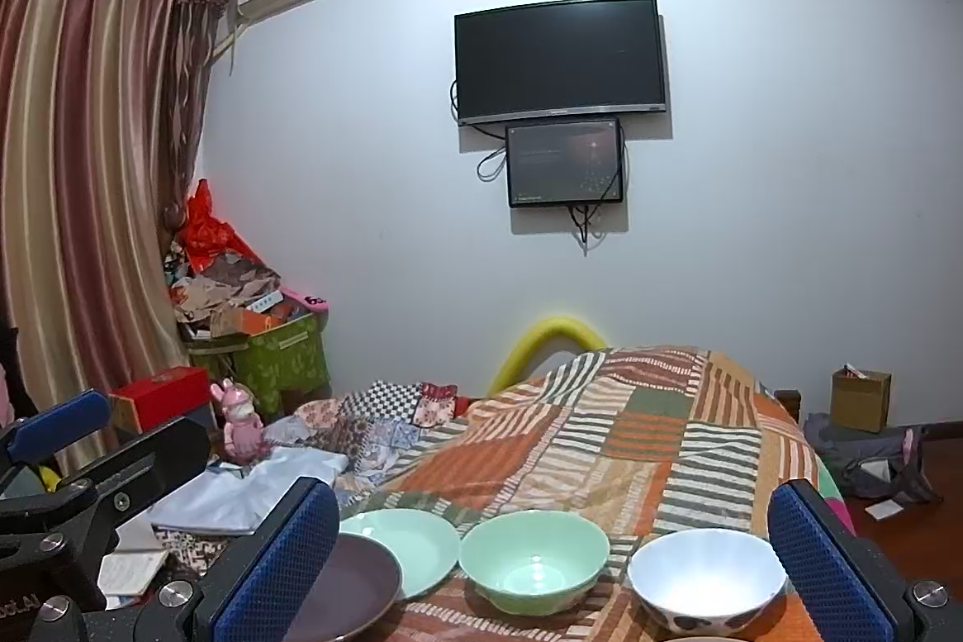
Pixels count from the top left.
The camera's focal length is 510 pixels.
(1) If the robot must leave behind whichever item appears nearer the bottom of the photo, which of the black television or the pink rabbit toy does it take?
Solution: the black television
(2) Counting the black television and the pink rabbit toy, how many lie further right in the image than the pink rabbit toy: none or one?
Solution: one
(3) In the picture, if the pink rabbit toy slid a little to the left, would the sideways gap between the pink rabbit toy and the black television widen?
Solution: yes
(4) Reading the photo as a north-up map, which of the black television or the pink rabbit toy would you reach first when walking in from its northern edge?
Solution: the black television
